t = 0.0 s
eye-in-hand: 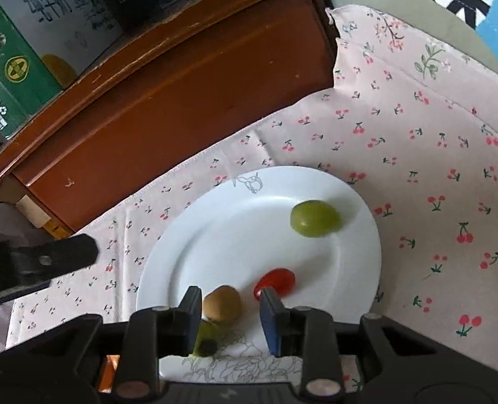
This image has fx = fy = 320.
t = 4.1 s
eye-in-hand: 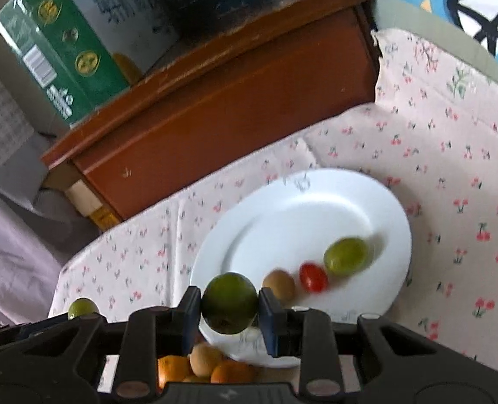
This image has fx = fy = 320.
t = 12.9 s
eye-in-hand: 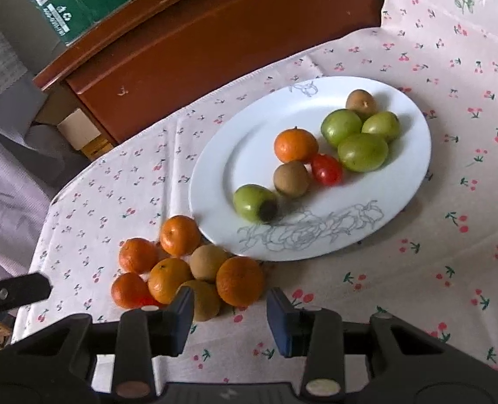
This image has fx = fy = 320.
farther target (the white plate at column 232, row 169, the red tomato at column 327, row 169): The white plate
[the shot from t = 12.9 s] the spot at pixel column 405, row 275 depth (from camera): 16.4 cm
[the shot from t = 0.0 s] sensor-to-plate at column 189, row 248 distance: 28.9 cm
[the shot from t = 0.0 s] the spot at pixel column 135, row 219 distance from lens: 36.8 cm
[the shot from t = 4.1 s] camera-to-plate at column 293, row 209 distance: 32.3 cm
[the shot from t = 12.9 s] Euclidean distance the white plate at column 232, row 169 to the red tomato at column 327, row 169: 9.8 cm
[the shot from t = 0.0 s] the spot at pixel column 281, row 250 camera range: 24.6 cm
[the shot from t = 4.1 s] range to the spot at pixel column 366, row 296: 21.4 cm
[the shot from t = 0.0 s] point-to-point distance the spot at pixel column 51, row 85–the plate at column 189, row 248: 22.9 cm
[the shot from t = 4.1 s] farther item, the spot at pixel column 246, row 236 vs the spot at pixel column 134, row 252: The spot at pixel column 134, row 252
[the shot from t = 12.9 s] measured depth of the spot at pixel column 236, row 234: 22.5 cm
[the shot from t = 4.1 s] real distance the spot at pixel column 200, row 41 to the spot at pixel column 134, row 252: 28.9 cm
